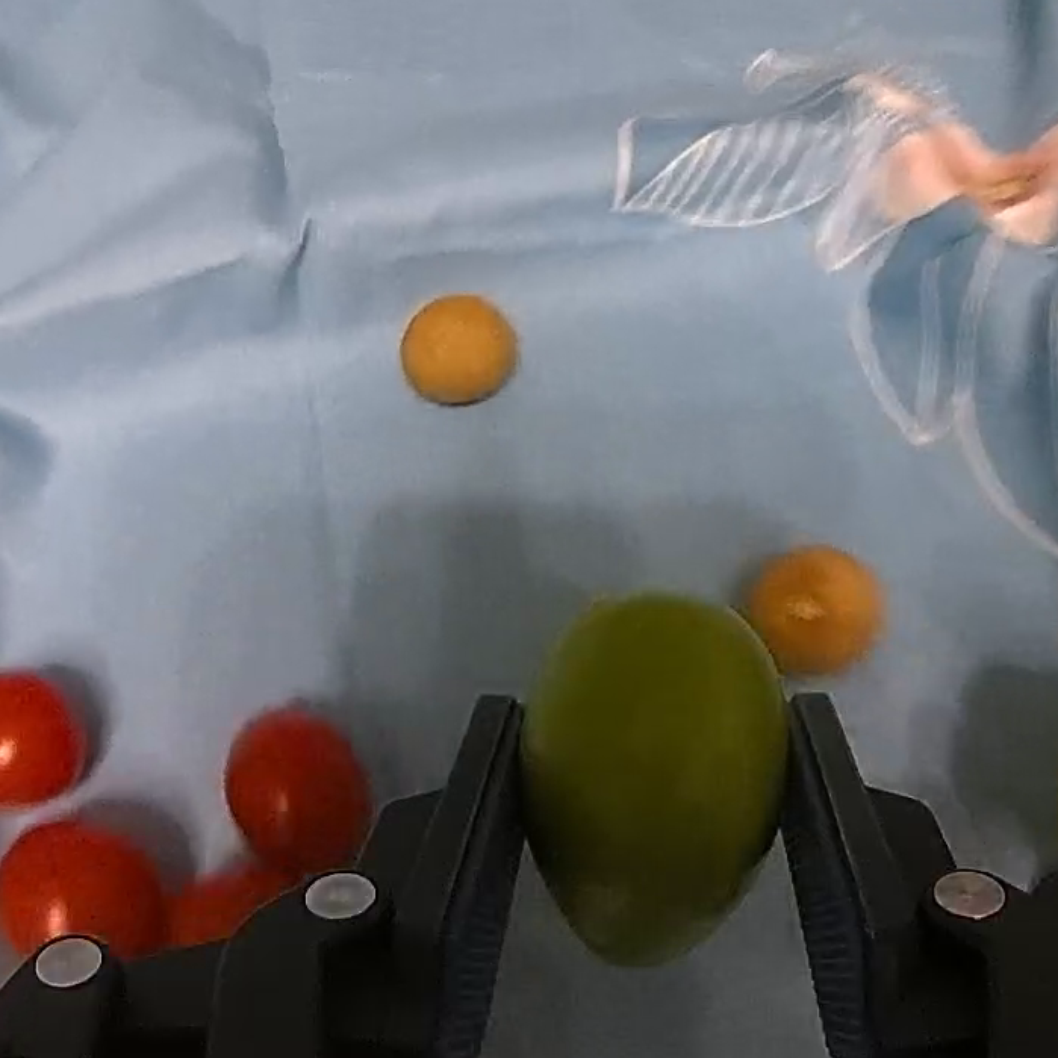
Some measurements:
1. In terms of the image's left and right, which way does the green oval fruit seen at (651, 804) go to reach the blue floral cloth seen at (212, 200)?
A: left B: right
A
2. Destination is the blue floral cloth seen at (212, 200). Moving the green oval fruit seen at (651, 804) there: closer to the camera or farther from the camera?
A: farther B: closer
A
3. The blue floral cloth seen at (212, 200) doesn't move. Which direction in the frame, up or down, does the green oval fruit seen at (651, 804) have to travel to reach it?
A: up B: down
A
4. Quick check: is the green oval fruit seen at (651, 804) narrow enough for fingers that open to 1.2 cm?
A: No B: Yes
A
